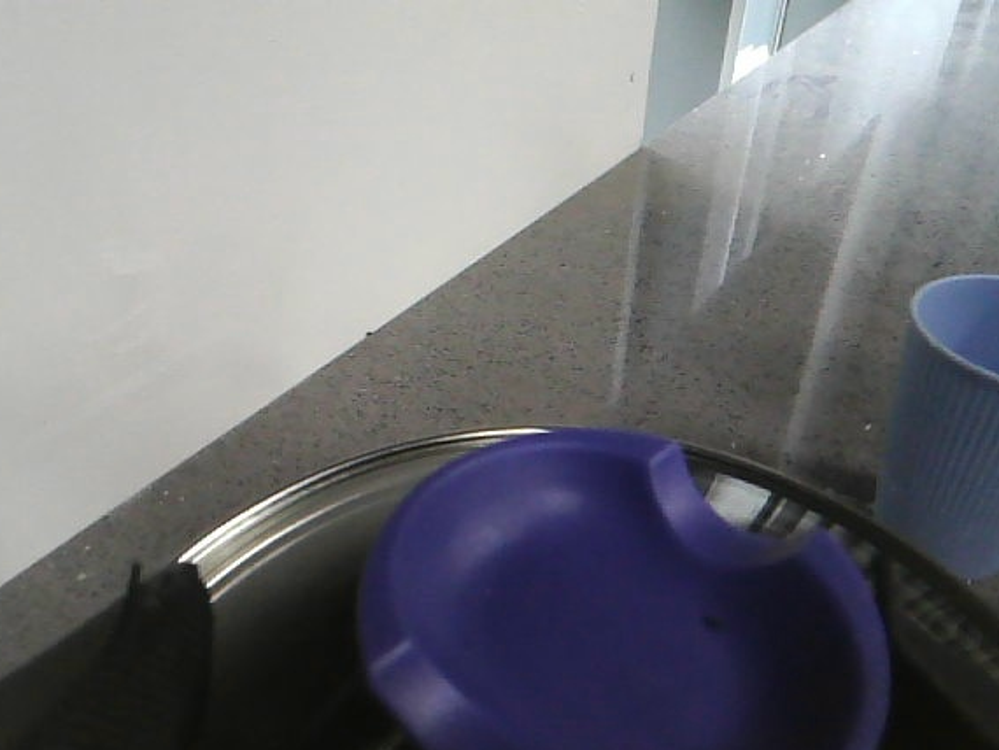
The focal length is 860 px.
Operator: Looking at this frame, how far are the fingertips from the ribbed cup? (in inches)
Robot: 11 inches.
